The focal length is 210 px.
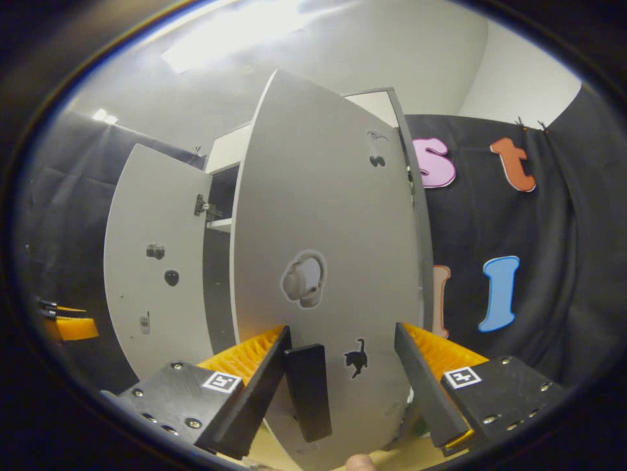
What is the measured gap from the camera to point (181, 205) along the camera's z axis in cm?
43.0

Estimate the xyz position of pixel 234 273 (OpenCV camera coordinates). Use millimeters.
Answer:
(-56, 30, 137)

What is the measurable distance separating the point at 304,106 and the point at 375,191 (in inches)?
5.72

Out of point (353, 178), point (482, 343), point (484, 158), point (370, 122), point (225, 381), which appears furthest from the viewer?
point (484, 158)

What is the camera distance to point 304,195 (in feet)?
0.60

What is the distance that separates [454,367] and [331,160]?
0.734 ft

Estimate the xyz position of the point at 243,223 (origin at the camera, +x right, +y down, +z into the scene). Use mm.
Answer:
(-51, -10, 147)

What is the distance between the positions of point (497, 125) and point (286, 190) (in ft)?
3.37

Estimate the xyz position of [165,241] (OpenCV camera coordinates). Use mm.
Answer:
(-338, 13, 391)

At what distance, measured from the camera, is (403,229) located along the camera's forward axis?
0.858 ft

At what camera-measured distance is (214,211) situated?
52.5 cm

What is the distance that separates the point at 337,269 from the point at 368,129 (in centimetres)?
22.9

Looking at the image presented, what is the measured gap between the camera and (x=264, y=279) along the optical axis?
0.494 ft

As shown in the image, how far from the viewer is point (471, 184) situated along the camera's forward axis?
0.56 metres

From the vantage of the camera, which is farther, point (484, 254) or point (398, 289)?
point (484, 254)

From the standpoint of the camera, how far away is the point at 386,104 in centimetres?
33.8

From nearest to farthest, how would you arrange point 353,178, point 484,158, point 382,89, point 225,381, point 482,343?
point 225,381, point 353,178, point 382,89, point 482,343, point 484,158

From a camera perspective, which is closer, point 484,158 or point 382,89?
point 382,89

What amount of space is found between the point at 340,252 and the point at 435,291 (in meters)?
0.56

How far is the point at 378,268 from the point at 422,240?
0.336ft

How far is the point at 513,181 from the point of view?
19.06 inches

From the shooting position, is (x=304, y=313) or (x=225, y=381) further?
(x=304, y=313)

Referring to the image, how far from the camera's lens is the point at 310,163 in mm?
191
